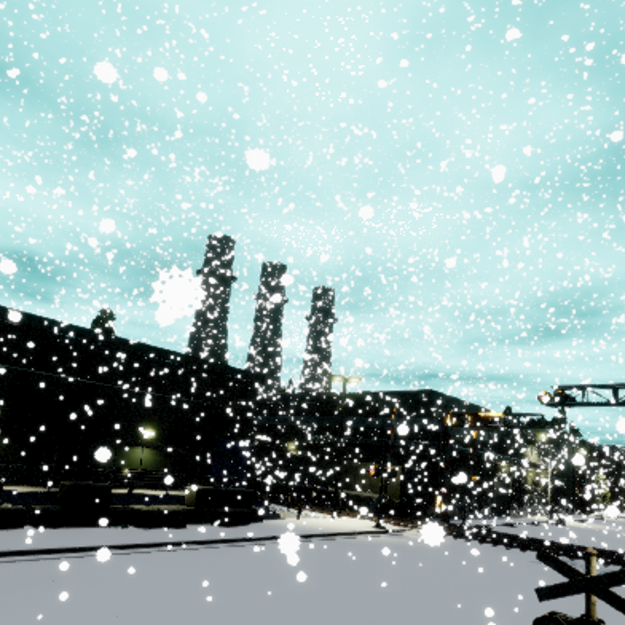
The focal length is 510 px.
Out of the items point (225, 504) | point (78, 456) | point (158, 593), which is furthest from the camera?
point (225, 504)

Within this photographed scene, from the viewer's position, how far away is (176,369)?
3763 centimetres

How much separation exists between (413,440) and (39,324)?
2959cm

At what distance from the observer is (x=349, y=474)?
4148 centimetres

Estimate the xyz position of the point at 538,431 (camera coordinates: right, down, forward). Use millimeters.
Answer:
(28235, 15430, 63127)

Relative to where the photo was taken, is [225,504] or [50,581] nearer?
[50,581]

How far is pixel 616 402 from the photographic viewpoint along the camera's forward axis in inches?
1000

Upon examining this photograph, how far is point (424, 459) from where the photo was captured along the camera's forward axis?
4240 centimetres

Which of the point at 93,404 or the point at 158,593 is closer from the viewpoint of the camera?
the point at 158,593

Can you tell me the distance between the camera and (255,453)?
48892 millimetres

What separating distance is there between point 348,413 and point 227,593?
36.5 m

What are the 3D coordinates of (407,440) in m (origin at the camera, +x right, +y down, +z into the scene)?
(8.08, 11.33, 42.72)

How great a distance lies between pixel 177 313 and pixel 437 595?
1752cm

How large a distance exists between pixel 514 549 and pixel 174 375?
2540cm

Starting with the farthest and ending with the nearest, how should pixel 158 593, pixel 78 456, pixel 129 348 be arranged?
pixel 129 348
pixel 78 456
pixel 158 593

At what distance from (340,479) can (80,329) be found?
23.8 metres

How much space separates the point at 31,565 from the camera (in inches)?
566

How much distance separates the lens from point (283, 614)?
39.4 ft

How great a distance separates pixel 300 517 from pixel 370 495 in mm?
8189

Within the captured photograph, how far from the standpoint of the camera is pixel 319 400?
51.9 meters

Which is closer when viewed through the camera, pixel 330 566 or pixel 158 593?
pixel 158 593

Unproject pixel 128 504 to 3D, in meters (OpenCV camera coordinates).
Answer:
(-8.73, 9.23, 22.90)

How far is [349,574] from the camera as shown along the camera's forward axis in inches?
689
